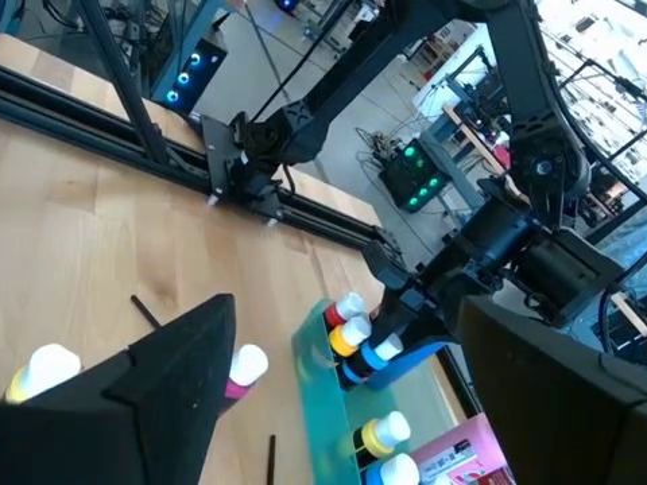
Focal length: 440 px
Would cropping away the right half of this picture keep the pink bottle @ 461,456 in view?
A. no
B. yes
A
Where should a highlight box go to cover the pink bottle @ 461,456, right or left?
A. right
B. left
A
